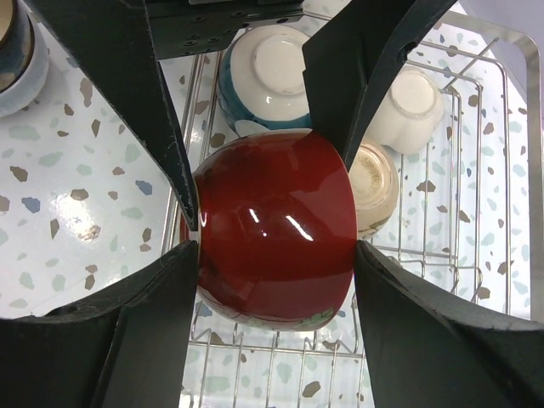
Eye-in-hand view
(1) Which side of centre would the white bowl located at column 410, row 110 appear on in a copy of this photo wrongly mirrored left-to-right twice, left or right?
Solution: right
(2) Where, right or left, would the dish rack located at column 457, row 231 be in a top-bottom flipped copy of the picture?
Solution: right
